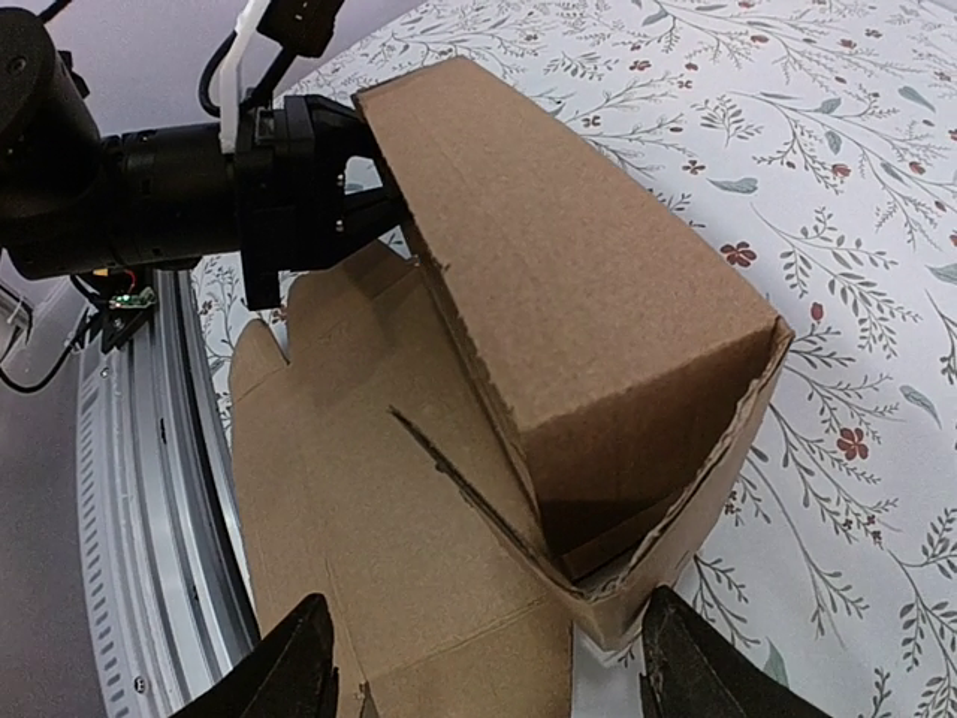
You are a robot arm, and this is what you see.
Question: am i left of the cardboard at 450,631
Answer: No.

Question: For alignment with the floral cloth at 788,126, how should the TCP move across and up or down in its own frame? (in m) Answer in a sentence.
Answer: To center the floral cloth at 788,126 on the tool axis, the gripper moves 0.19 m right and 0.11 m up.

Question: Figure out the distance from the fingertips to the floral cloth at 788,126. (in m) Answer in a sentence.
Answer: The fingertips are 0.31 m from the floral cloth at 788,126.

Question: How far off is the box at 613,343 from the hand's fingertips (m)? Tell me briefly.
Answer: Around 0.06 m to the box at 613,343.

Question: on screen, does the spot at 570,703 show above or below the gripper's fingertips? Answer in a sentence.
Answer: In the picture, the spot at 570,703 is below the gripper's fingertips.

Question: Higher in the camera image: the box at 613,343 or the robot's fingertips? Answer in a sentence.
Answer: In the camera image, the box at 613,343 appears higher than the robot's fingertips.

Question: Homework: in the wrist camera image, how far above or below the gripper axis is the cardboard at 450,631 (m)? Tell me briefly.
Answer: 0.08 m down relative to the gripper axis.

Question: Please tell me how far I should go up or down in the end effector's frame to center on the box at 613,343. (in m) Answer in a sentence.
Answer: The TCP, moving up or down in the tool frame to center on the box at 613,343, needs to go 0.06 m up.

